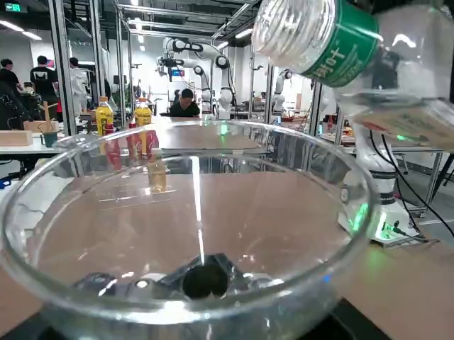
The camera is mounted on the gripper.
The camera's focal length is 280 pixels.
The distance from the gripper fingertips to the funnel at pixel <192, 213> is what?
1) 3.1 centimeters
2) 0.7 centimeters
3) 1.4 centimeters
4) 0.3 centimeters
1
